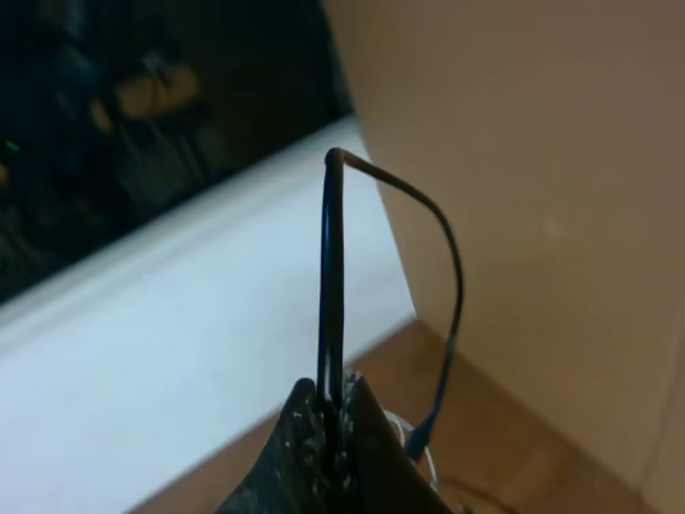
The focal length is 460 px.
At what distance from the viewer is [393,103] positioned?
1.768 feet

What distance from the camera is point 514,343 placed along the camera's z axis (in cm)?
61.6

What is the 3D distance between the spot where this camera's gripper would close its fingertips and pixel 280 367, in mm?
671

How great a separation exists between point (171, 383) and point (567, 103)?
58.1 centimetres

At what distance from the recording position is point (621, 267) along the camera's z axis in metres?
0.395

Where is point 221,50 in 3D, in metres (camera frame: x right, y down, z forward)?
(-0.161, -0.274, 0.606)

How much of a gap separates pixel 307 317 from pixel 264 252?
0.147m

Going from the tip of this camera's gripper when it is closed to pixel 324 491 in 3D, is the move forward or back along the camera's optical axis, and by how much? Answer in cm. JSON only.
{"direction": "back", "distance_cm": 3.7}

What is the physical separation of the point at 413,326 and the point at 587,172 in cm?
51.8

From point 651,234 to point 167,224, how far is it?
501 millimetres

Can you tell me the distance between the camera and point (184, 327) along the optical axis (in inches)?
24.25

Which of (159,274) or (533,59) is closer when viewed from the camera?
(533,59)

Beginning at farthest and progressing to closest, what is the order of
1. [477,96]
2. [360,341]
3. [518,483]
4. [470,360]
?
[360,341] > [470,360] > [518,483] > [477,96]

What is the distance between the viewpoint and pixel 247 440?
0.754m

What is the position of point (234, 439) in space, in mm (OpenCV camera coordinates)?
(-179, 301, 757)

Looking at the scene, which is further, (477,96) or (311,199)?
(311,199)

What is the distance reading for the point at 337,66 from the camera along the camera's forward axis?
60.0 centimetres

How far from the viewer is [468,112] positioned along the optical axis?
1.443ft

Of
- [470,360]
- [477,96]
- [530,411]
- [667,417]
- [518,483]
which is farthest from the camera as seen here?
[470,360]

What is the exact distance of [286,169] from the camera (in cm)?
60.6

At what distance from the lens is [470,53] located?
39.6cm

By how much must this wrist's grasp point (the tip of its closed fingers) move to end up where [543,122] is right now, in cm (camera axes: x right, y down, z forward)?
(16.4, -14.2, 28.1)

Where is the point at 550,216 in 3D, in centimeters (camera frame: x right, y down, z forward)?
(18.9, -3.7, 43.1)

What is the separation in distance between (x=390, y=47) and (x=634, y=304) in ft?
1.107

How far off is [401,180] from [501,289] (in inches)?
7.41

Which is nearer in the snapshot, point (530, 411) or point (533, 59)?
point (533, 59)

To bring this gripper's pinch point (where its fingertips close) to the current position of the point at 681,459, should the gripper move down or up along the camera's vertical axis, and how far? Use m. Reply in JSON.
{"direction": "down", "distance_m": 0.167}
